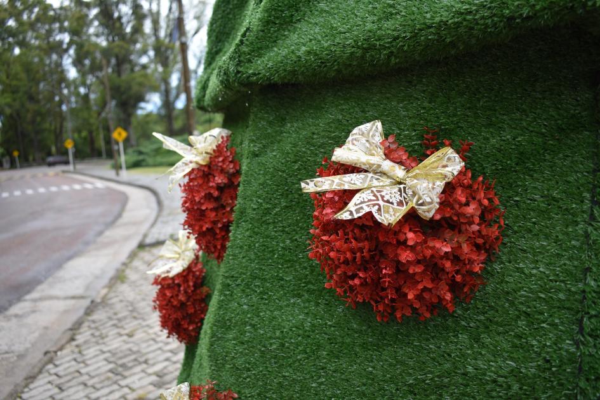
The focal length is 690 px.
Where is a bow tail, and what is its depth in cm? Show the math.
Location: (346, 182)
Opposite edges: (300, 186), (393, 180)
Size in the image = √((393 - 300)² + (186 - 180)²) = 93 px
Actual size ≈ 12.0 cm
Depth = focal length · actual size / size in the image = 690 · 12.0 / 93 = 89.0 cm
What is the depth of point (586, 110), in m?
0.870
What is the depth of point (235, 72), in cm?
95.7
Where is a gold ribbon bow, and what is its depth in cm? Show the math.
Location: (386, 179)
Opposite edges: (303, 180), (450, 180)
Size in the image = 450 - 303 = 147 px
Actual size ≈ 18.9 cm
Depth = focal length · actual size / size in the image = 690 · 18.9 / 147 = 88.7 cm
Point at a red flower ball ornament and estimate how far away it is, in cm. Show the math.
Location: (403, 235)
Opposite edges: (310, 180), (483, 268)
Size in the image = √((483 - 310)² + (268 - 180)²) = 194 px
Actual size ≈ 25.0 cm
Depth = focal length · actual size / size in the image = 690 · 25.0 / 194 = 88.9 cm
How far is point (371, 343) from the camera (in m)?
0.928
